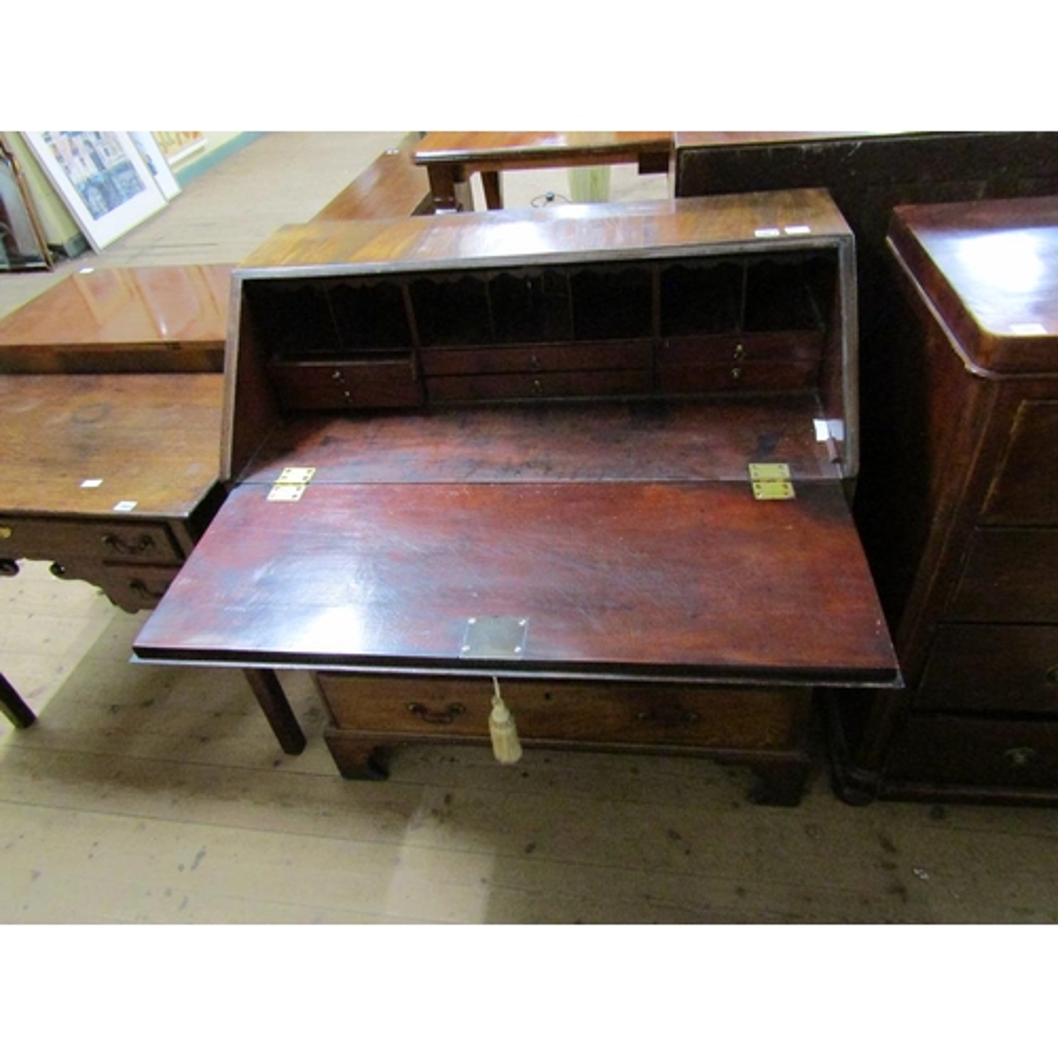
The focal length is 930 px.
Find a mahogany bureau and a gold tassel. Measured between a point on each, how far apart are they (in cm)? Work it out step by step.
Mahogany bureau: at (546, 483), depth ≈ 138.7 cm
Gold tassel: at (504, 731), depth ≈ 132.5 cm
Gap across the image ≈ 36.1 cm
Depth gap = 138.7 - 132.5 = 6.2 cm
Distance = sqrt(gap across the image^2 + depth gap^2) = sqrt(36.1^2 + 6.2^2) = 36.6 cm
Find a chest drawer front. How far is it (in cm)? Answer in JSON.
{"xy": [572, 712], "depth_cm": 146.0}
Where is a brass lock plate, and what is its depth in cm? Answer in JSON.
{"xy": [494, 637], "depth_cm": 116.7}
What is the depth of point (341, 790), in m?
1.71
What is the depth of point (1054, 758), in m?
1.46
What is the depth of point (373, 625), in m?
1.20
